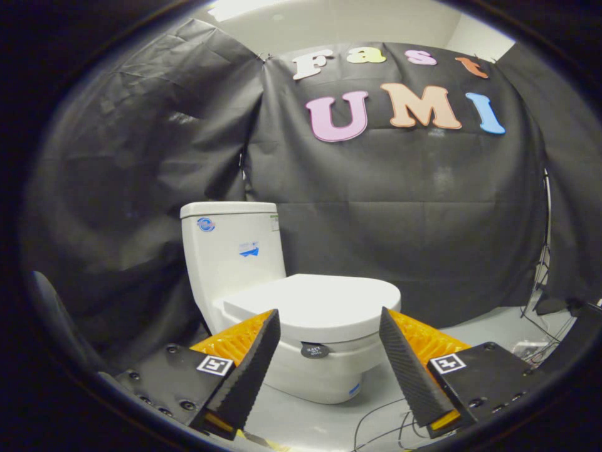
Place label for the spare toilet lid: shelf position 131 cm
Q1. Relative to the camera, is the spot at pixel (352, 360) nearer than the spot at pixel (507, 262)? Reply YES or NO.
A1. YES

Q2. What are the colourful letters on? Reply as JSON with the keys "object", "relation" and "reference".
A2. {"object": "colourful letters", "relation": "on", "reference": "black sheeting"}

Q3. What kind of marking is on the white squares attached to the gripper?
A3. A black-and-white tag pattern

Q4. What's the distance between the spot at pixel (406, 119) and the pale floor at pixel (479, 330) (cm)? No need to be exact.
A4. 117 cm

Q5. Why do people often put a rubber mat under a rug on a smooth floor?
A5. It keeps the rug from slipping when someone steps on it.

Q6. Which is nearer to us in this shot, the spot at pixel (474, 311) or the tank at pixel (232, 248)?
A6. the tank at pixel (232, 248)

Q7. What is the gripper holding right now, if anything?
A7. Nothing, it's empty

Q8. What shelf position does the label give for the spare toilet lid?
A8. 131 cm

